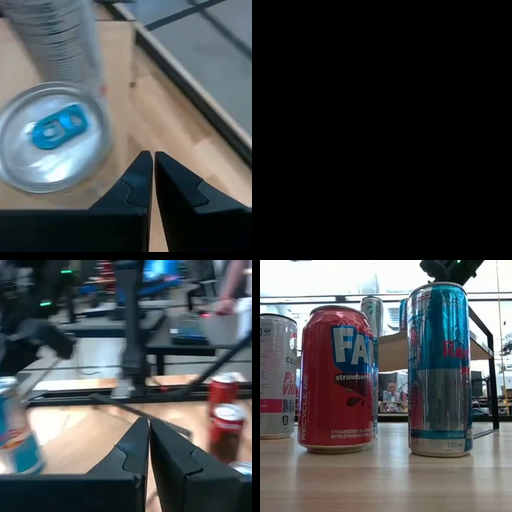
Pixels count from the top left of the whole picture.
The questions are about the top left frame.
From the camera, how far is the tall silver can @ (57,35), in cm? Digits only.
13.7

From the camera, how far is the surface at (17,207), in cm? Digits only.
21.4

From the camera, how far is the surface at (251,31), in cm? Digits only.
166.2

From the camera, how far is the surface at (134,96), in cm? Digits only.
43.8

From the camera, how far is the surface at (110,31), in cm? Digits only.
31.8

